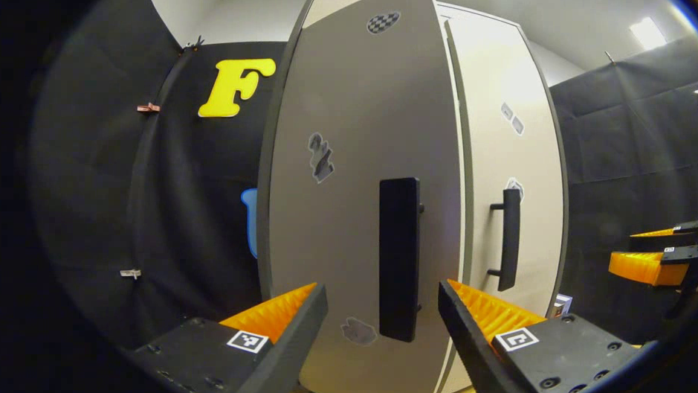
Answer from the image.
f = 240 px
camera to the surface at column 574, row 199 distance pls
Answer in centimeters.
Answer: Roughly 80.7 cm.
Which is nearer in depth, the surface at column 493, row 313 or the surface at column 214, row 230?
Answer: Pretty sure it's the surface at column 493, row 313.
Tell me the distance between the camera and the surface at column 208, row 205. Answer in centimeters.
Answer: Estimated at 79.6 cm.
